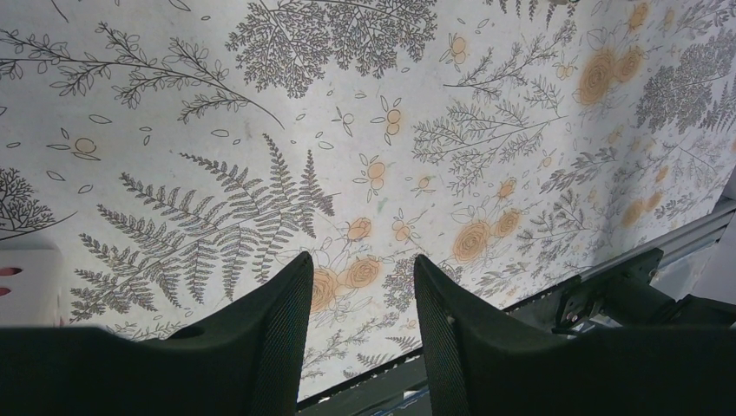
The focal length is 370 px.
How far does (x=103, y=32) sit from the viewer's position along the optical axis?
154mm

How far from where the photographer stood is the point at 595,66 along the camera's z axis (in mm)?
304

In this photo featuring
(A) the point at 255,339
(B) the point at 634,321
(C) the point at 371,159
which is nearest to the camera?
(A) the point at 255,339

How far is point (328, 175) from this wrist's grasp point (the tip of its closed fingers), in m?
0.10

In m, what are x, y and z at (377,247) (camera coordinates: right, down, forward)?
(0.006, 0.026, 0.279)

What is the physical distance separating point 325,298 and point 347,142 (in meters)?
0.12

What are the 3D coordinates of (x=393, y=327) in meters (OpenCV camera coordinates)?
(0.021, 0.102, 0.330)

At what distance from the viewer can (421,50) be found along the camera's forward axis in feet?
0.74

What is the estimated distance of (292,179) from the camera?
223 mm

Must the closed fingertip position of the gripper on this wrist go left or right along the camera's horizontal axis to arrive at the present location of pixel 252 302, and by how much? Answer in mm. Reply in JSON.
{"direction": "left", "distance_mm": 28}

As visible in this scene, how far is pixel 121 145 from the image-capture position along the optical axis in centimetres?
17.5

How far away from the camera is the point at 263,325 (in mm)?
79

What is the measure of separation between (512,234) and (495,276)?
4.7 cm

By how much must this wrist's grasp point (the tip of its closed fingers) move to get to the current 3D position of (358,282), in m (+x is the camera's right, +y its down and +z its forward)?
(-0.007, 0.035, 0.137)

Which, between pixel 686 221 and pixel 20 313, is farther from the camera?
pixel 686 221

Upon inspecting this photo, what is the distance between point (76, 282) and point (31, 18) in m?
0.12

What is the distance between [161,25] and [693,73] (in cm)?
47.6

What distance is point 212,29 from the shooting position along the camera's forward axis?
17.1cm

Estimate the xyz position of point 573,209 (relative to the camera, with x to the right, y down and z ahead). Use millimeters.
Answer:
(209, -3, 382)

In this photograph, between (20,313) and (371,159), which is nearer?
(20,313)

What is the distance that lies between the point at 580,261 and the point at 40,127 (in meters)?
0.49

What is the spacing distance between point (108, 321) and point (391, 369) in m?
0.24

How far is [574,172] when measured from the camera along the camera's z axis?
1.163 ft

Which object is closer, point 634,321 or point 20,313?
point 20,313

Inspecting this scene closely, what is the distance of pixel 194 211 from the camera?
20.5 centimetres

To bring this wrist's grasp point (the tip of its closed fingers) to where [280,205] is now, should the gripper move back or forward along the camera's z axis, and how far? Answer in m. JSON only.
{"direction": "forward", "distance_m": 0.078}

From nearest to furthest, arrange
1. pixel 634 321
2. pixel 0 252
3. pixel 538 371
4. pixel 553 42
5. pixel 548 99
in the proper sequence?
pixel 538 371 < pixel 0 252 < pixel 553 42 < pixel 548 99 < pixel 634 321
